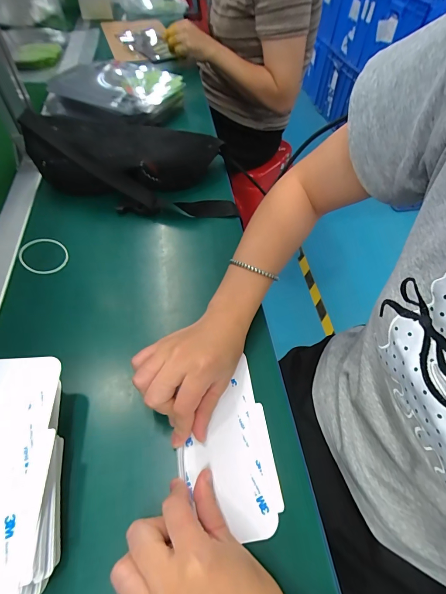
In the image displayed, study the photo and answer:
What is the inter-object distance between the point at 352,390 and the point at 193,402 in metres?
0.203

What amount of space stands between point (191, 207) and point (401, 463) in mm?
387

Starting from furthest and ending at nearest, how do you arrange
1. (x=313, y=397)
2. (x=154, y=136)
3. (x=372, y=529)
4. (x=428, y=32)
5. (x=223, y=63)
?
1. (x=223, y=63)
2. (x=154, y=136)
3. (x=313, y=397)
4. (x=372, y=529)
5. (x=428, y=32)

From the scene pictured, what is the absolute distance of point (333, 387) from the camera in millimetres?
402

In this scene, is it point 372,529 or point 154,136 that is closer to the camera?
point 372,529

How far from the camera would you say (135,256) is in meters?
0.410

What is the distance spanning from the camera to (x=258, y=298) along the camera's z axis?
0.335m

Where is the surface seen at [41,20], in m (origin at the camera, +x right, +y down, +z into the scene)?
(-0.447, -0.680, 0.760)

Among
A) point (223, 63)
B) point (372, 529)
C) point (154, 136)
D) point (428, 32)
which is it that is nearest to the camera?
point (428, 32)

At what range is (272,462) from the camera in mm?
271

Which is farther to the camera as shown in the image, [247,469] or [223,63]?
[223,63]

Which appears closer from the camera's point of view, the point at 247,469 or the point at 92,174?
the point at 247,469

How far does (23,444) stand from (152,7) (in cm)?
116.7

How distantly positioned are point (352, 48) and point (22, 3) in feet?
5.237

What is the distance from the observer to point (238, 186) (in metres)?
0.944

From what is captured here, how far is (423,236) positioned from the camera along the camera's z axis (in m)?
0.228

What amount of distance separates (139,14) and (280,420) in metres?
1.116

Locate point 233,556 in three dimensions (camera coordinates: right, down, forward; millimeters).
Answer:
(7, 171, 204)

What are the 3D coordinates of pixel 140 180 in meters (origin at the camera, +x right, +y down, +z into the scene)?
(-0.116, -0.165, 0.437)

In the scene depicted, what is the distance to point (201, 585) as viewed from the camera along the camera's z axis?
0.181 m

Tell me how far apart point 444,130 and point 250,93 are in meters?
0.731

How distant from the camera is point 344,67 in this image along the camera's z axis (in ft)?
5.630

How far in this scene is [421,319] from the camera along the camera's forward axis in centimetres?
23.1
